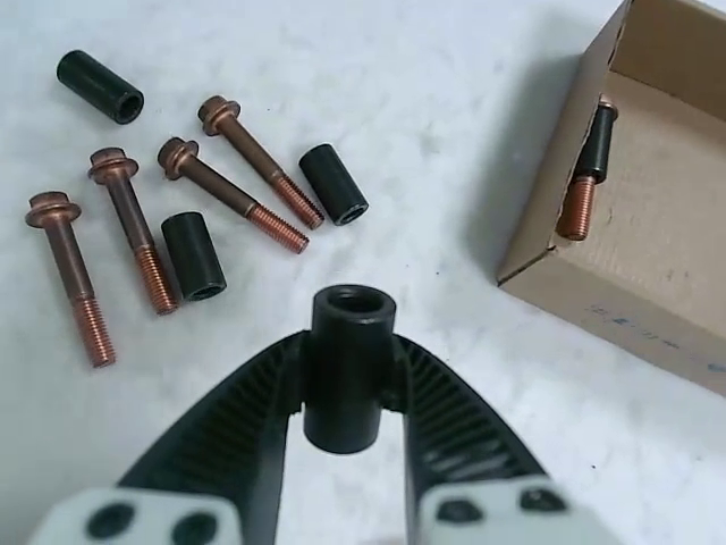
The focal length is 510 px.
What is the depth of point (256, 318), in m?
0.208
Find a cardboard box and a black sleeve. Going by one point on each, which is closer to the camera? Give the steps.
Cardboard box: pixel (636, 312), depth ≈ 17.5 cm
Black sleeve: pixel (349, 341), depth ≈ 11.2 cm
Depths: 11.2 < 17.5
Closer to the camera: black sleeve
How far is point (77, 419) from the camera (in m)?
0.192
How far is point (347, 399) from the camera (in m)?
0.118
